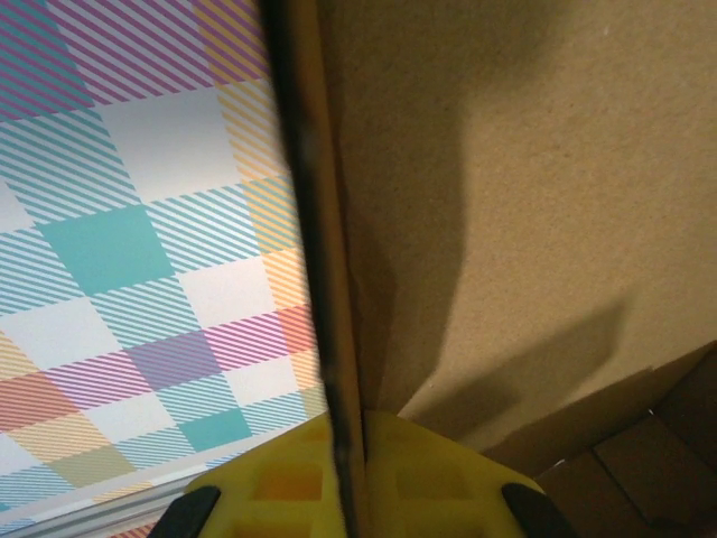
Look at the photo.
Guess how far pixel (106, 438) is from the lens.
0.588 meters
What is the distance between pixel (160, 243) and pixel (143, 279), measured point to point?
0.048 meters
Pixel (195, 55) is how far from the camera?
0.320 meters
Is pixel (143, 279) or is pixel (263, 304) the farther one from the camera?
pixel (263, 304)
What's the z-distance of pixel (173, 309) from the camera?
0.475 meters
